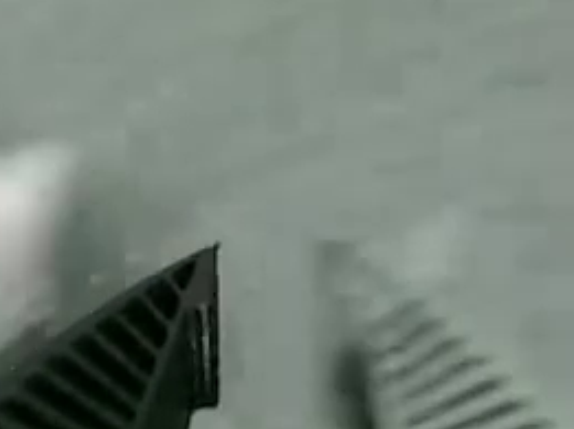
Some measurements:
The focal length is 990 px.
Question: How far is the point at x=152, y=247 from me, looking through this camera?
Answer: Around 21.4 centimeters.

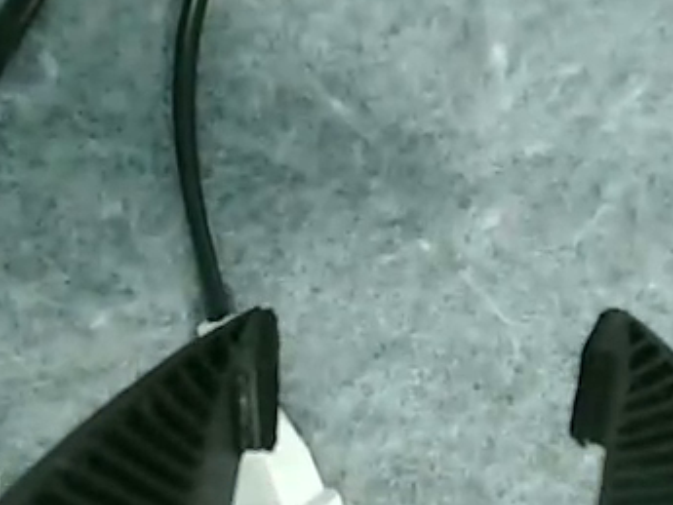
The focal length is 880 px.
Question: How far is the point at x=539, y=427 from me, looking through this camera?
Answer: Around 16.1 centimeters.

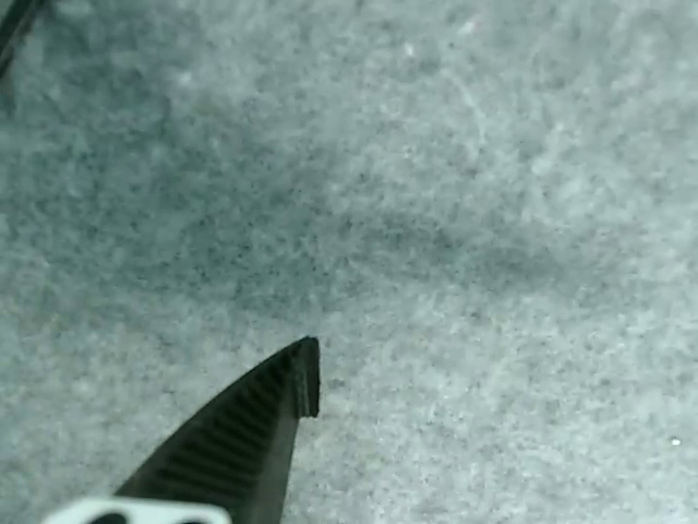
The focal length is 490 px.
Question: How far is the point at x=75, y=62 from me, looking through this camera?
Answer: Around 11.6 centimeters.

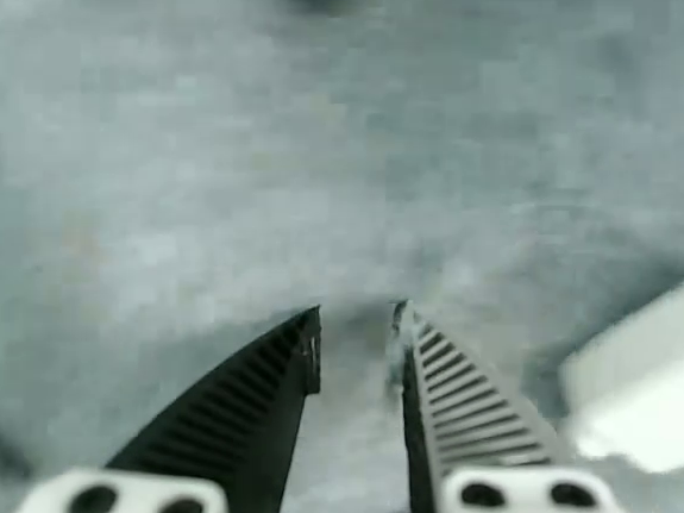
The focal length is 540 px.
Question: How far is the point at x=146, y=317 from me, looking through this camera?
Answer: Around 12.2 centimeters.

